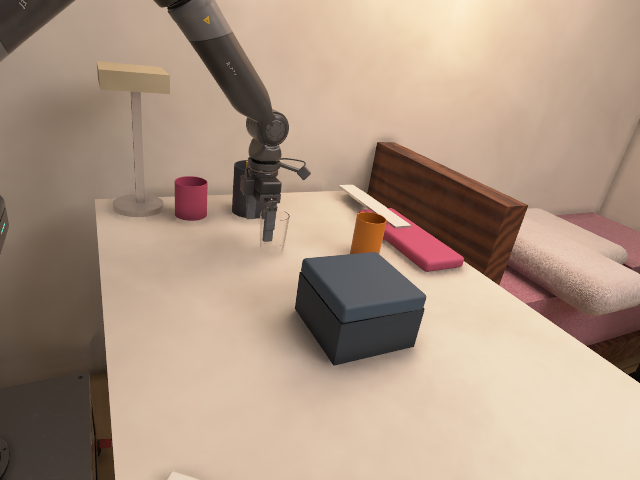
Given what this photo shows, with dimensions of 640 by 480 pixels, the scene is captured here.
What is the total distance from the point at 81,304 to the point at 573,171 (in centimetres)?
228.4

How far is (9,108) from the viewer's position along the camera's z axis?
1.100m

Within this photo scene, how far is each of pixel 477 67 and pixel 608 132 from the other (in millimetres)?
1015

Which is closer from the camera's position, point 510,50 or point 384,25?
point 384,25

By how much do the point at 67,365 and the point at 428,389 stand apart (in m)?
1.319

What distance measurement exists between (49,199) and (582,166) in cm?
235.1

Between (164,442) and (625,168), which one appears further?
(625,168)

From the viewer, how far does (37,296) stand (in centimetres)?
133.7

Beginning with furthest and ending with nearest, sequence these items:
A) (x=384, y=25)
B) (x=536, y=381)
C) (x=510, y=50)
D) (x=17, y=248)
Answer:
(x=510, y=50), (x=384, y=25), (x=17, y=248), (x=536, y=381)

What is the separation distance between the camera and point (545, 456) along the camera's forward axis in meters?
0.590

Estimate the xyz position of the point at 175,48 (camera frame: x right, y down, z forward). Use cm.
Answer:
(-39.7, -52.6, 120.1)

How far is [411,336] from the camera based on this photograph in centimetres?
74.9

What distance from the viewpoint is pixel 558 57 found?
183.4cm

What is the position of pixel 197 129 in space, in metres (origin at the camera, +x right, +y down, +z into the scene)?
(-0.371, -0.334, 1.323)

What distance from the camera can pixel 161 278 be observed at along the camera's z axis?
851mm

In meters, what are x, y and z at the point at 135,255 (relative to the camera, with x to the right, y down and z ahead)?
(-0.386, 0.032, 0.915)

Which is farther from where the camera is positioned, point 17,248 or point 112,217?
point 17,248

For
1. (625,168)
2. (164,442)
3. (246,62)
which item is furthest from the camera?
(625,168)

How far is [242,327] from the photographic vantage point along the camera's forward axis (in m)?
0.749

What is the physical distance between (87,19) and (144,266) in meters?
0.675

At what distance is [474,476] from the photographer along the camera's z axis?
1.795ft

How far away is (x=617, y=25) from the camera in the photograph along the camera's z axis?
6.236ft

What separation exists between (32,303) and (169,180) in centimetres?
56.2
